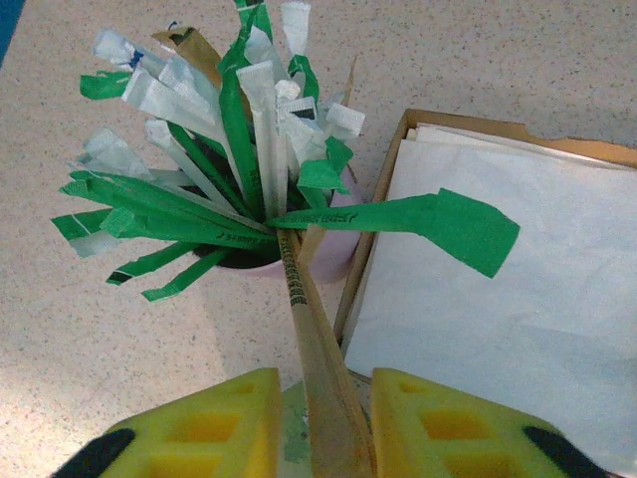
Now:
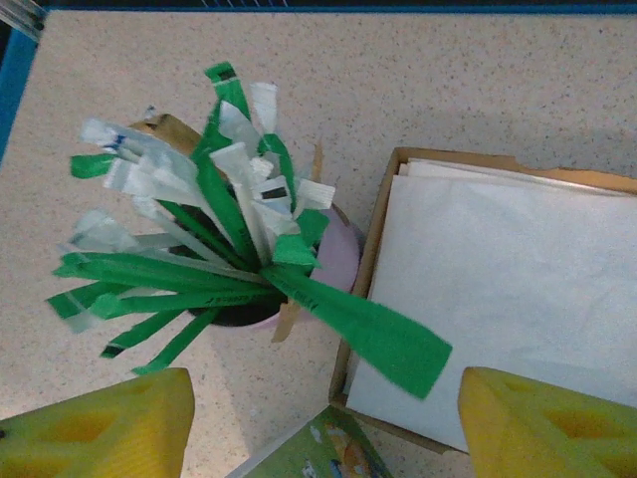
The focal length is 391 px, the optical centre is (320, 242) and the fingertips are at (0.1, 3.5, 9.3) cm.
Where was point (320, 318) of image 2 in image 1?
[364, 223]
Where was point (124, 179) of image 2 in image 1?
[143, 94]
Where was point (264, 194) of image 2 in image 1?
[292, 113]
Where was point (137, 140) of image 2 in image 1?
[155, 60]
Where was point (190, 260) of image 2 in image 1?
[199, 198]
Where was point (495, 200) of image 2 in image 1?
[501, 169]
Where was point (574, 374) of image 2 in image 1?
[568, 342]
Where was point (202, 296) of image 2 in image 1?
[213, 230]
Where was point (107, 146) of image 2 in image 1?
[123, 64]
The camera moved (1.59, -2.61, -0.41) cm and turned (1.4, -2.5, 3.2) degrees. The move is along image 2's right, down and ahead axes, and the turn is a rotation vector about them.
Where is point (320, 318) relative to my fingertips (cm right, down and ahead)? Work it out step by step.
In image 1: (364, 223)
Lens distortion: small
Without the rotation = (364, 223) rotated by (-1.4, 2.5, -3.2) degrees = (380, 230)
Parallax in y = 230 - 318 = -88 px
Pixels from centre = 230 - 242 = -12 px
Depth = (focal length * move down - pixels from centre * move ahead) / parallax = (391 * (-2.61) - (-12) * (-0.41)) / (-88) = (-1020.51 - 4.92) / (-88) = -1025.43 / (-88) = 11.7 cm
Right of the camera = (x - centre x) * depth / focal length = (320 - 320) * 11.7 / 391 = 0.0 cm
Down from the camera = (y - centre y) * depth / focal length = (318 - 242) * 11.7 / 391 = 2.3 cm
From the fingertips = (right, down, depth) - fingertips = (0.0, 2.3, 11.7) - (0.1, 3.5, 9.3) = (-0.1, -1.2, 2.4) cm
Between the fingers? no
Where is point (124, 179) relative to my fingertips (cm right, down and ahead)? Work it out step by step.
In image 1: (143, 94)
Lens distortion: small
Without the rotation = (143, 94) rotated by (-1.4, 2.5, -3.2) degrees = (157, 117)
Parallax in y = 117 - 179 = -62 px
Pixels from centre = 117 - 242 = -125 px
Depth = (focal length * move down - pixels from centre * move ahead) / parallax = (391 * (-2.61) - (-125) * (-0.41)) / (-62) = (-1020.51 - 51.25) / (-62) = -1071.76 / (-62) = 17.3 cm
Right of the camera = (x - centre x) * depth / focal length = (124 - 320) * 17.3 / 391 = -8.7 cm
Down from the camera = (y - centre y) * depth / focal length = (179 - 242) * 17.3 / 391 = -2.8 cm
From the fingertips = (right, down, depth) - fingertips = (-8.7, -2.8, 17.3) - (0.1, 3.5, 9.3) = (-8.8, -6.3, 8.0) cm
Between the fingers? no
